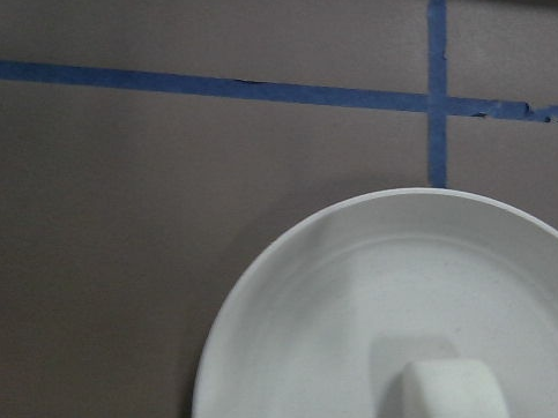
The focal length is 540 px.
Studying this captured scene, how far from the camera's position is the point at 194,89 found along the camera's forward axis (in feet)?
0.899

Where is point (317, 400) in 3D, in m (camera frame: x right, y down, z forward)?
(0.017, 0.086, 0.240)

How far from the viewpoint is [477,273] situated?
9.83 inches

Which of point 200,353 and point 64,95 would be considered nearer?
point 200,353

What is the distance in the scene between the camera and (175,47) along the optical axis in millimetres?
278

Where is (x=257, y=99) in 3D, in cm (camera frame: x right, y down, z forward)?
(-1.1, -5.5, 27.3)

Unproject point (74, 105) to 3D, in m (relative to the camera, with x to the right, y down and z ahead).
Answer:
(-0.100, -0.051, 0.272)

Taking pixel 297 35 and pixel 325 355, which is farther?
pixel 297 35

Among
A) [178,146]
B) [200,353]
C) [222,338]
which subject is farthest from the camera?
[178,146]

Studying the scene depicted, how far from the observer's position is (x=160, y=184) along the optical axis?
0.265 m

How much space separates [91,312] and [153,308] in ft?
0.091

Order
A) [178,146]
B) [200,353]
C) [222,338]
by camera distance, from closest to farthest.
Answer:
[222,338] < [200,353] < [178,146]

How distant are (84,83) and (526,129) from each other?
224mm

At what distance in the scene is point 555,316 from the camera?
0.244m

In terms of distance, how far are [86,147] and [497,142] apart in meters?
0.205

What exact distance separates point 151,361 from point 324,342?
3.11 inches

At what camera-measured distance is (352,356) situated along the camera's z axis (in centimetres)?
24.4

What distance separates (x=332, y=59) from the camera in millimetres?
277

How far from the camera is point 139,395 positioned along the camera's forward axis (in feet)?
0.804

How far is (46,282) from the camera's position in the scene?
10.05 inches

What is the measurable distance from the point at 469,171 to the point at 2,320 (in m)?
0.233

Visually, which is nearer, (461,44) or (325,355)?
(325,355)

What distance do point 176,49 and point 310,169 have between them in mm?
92
